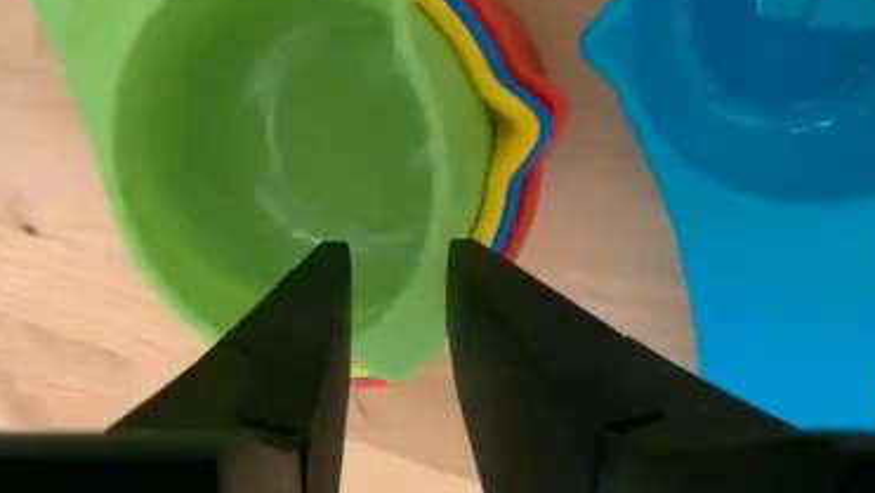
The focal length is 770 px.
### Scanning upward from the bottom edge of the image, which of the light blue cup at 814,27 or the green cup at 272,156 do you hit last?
the light blue cup

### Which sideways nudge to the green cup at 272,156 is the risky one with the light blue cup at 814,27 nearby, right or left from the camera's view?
right

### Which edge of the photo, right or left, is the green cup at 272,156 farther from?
right

